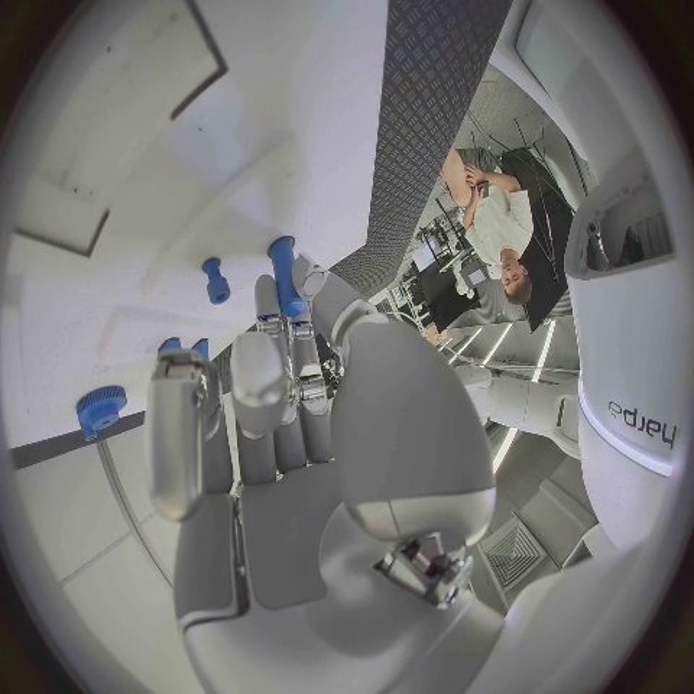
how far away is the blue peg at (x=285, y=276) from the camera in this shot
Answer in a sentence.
The blue peg at (x=285, y=276) has a depth from the camera of 12.1 centimeters.
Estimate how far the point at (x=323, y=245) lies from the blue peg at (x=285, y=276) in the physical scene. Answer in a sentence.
The distance separating the blue peg at (x=285, y=276) and the point at (x=323, y=245) is roughly 7.0 centimeters.
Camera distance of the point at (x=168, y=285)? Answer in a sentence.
The point at (x=168, y=285) is at a depth of 9.1 centimeters.
